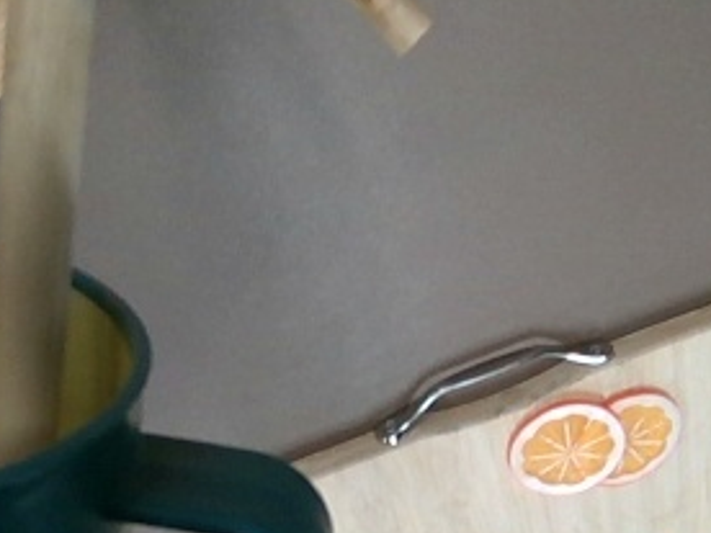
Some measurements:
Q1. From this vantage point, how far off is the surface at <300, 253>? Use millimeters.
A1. It's about 416 millimeters away.

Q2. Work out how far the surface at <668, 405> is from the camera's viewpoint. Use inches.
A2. Roughly 19.2 inches from the viewpoint.

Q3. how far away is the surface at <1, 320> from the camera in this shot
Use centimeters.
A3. Maybe 11.8 centimeters.

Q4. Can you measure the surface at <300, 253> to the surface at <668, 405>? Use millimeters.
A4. Just about 203 millimeters.

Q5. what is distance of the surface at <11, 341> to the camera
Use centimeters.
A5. Approximately 11.8 centimeters.

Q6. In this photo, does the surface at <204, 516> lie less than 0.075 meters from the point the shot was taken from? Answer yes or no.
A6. no

